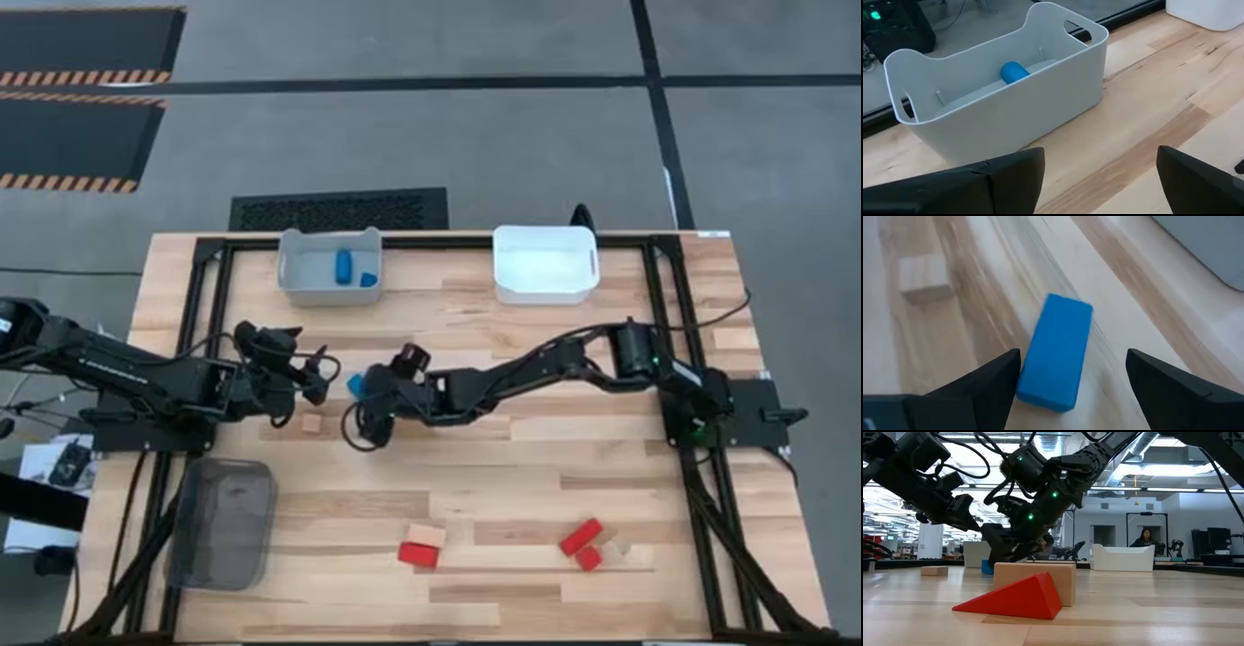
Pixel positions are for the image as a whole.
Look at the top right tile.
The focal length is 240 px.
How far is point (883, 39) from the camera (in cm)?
201.5
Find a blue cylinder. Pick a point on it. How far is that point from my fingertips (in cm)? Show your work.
Where the fingertips would meet: at (1100, 157), depth ~ 11.0 cm
Blue cylinder: at (1014, 72), depth ~ 30.8 cm
Forward = object depth - fingertip depth = 30.8 - 11.0 = 19.8 cm
Right of the fingertips ~ -9.2 cm
Down from the fingertips ~ -7.6 cm
Straight-line distance = sqrt(forward**2 + right**2 + down**2) = sqrt(19.8**2 + (-9.2)**2 + (-7.6)**2) = 23.1 cm
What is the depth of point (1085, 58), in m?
0.220
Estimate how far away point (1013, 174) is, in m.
0.076
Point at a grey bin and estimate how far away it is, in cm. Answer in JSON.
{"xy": [998, 91], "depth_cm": 18.2}
